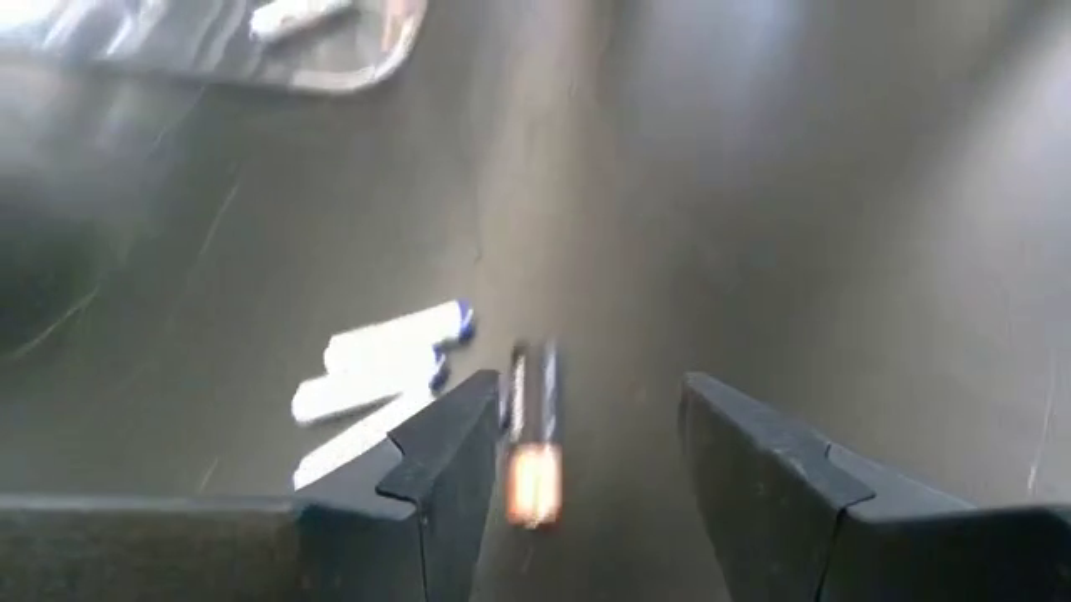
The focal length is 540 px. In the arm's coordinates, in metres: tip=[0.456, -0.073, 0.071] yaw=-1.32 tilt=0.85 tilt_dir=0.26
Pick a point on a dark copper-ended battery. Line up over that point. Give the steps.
Dark copper-ended battery: at (534, 438)
Where the gripper would land: (577, 457)
Error right in the picture ≈ -0.012 m
Error up in the picture ≈ 0.004 m
Picture right, in the arm's axes = (cos(yaw), sin(yaw)) = (cos(-1.32), sin(-1.32)) = (0.248, -0.969)
Picture up, in the arm's axes = (-sin(yaw), cos(yaw)) = (0.969, 0.248)
Move = error right × picture right + error up × picture up = -0.012 × (0.248, -0.969) + 0.004 × (0.969, 0.248) = (0.001, 0.013) m
New position = tip + move = (0.456, -0.073) + (0.001, 0.013) = (0.457, -0.060) m
Length of the move = √(0.001² + 0.013²) = 0.013 m
Lined up to begin with (within 0.02 m)? 0.013 < 0.02, so yes
